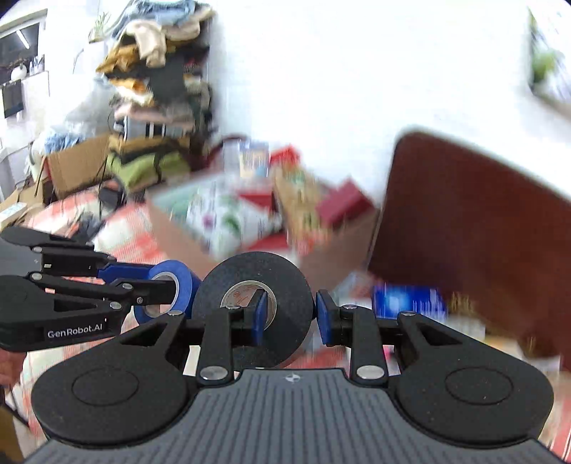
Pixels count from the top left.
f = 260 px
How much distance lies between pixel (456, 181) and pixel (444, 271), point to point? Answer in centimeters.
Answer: 13.7
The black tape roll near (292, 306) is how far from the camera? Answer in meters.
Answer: 0.132
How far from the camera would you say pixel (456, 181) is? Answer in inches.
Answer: 11.5
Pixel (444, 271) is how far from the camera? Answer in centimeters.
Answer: 34.9
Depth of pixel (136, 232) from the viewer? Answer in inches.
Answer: 20.1
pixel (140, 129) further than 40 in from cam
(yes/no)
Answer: no
